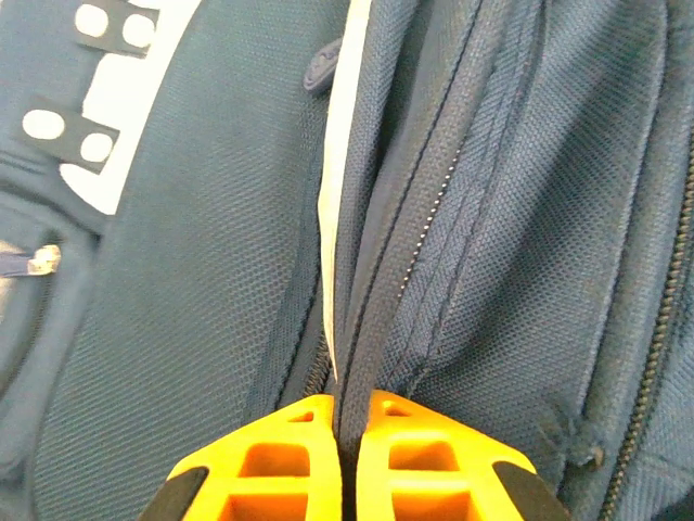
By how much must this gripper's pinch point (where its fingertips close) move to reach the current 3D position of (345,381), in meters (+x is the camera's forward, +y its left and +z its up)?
(-0.020, 0.000, 0.013)

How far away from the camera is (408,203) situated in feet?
0.24

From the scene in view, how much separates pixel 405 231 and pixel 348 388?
2.9cm

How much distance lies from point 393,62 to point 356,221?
1.33 inches

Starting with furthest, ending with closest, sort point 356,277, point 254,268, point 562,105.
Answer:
point 254,268, point 562,105, point 356,277

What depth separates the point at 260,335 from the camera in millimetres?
123

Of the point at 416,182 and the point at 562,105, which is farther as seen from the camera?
the point at 562,105

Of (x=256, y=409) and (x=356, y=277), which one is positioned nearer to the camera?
(x=356, y=277)

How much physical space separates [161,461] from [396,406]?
8.5 cm

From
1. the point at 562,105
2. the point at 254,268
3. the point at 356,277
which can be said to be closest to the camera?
the point at 356,277

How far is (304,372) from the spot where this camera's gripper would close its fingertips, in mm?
21

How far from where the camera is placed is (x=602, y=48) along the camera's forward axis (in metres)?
0.10

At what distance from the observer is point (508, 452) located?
65 millimetres

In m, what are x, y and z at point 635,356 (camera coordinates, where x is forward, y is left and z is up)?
(0.086, -0.061, -0.020)

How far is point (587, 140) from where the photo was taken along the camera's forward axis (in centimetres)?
10.0

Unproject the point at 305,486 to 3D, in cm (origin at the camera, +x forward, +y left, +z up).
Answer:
(5.8, 0.5, -3.2)

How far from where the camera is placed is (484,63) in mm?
76

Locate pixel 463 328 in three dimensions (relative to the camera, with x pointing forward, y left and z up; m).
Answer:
(0.096, -0.027, -0.016)

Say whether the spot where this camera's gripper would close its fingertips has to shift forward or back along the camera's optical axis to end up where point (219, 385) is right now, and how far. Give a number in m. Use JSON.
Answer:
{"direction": "forward", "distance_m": 0.031}

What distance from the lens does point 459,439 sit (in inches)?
2.72

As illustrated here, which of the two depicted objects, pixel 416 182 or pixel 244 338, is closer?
pixel 416 182

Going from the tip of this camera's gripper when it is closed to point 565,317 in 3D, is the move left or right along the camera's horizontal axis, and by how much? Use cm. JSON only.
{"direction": "right", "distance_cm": 4.8}

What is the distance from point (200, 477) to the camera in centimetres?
6.1

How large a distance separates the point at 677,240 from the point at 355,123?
0.241 feet

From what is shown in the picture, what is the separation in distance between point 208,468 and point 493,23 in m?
0.09

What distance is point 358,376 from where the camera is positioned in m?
0.07

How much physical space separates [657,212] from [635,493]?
58mm
